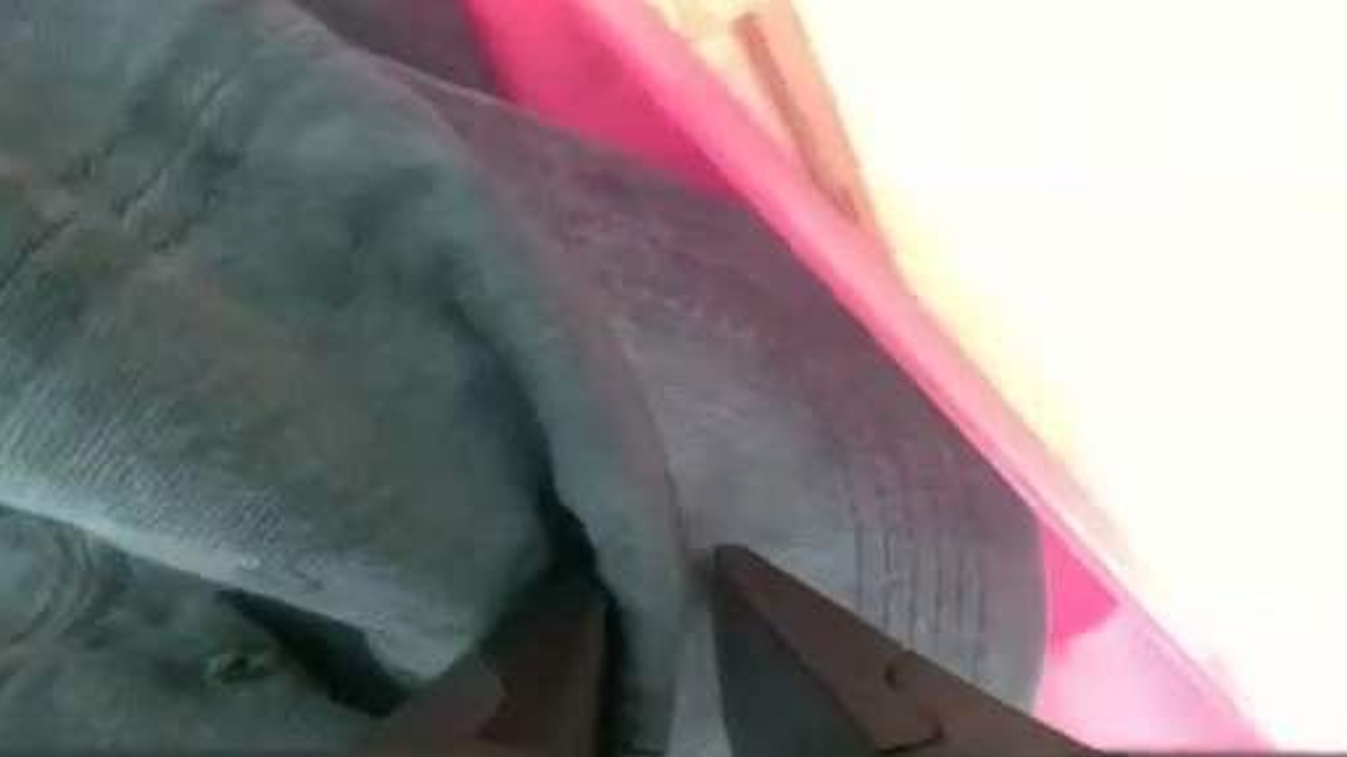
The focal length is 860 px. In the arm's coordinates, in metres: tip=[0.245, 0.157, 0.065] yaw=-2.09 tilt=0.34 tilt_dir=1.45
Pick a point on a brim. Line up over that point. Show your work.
Brim: pixel (871, 484)
Going straight down, the gripper lands at: (665, 590)
Error right in the picture ≈ 0.025 m
Error up in the picture ≈ -0.003 m
Picture right, in the arm's axes = (cos(yaw), sin(yaw)) = (cos(-2.09), sin(-2.09)) = (-0.496, -0.868)
Picture up, in the arm's axes = (-sin(yaw), cos(yaw)) = (0.868, -0.496)
Move = error right * picture right + error up * picture up = 0.025 * (-0.496, -0.868) + (-0.003) * (0.868, -0.496) = (-0.015, -0.020) m
Goal = tip + move = (0.245, 0.157) + (-0.015, -0.020) = (0.230, 0.137) m
Distance to move = sqrt((-0.015)^2 + (-0.020)^2) = 0.025 m
Lined up before the move (within 0.02 m)? 0.025 >= 0.02, so no
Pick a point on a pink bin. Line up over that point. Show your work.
Pink bin: pixel (607, 64)
Going straight down, the gripper lands at: (665, 590)
Error right in the picture ≈ -0.029 m
Error up in the picture ≈ 0.057 m
Picture right, in the arm's axes = (cos(yaw), sin(yaw)) = (cos(-2.09), sin(-2.09)) = (-0.496, -0.868)
Picture up, in the arm's axes = (-sin(yaw), cos(yaw)) = (0.868, -0.496)
Move = error right * picture right + error up * picture up = -0.029 * (-0.496, -0.868) + 0.057 * (0.868, -0.496) = (0.064, -0.003) m
Goal = tip + move = (0.245, 0.157) + (0.064, -0.003) = (0.309, 0.154) m
Distance to move = sqrt(0.064^2 + (-0.003)^2) = 0.064 m
Lined up before the move (within 0.02 m)? 0.064 >= 0.02, so no
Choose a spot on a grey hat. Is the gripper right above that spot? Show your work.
Grey hat: pixel (183, 302)
Going straight down, the gripper lands at: (665, 590)
Error right in the picture ≈ -0.050 m
Error up in the picture ≈ 0.039 m
Picture right, in the arm's axes = (cos(yaw), sin(yaw)) = (cos(-2.09), sin(-2.09)) = (-0.496, -0.868)
Picture up, in the arm's axes = (-sin(yaw), cos(yaw)) = (0.868, -0.496)
Move = error right * picture right + error up * picture up = -0.050 * (-0.496, -0.868) + 0.039 * (0.868, -0.496) = (0.059, 0.024) m
Goal = tip + move = (0.245, 0.157) + (0.059, 0.024) = (0.304, 0.181) m
Distance to move = sqrt(0.059^2 + 0.024^2) = 0.064 m
Lined up (within 0.02 m)? 0.064 >= 0.02, so no
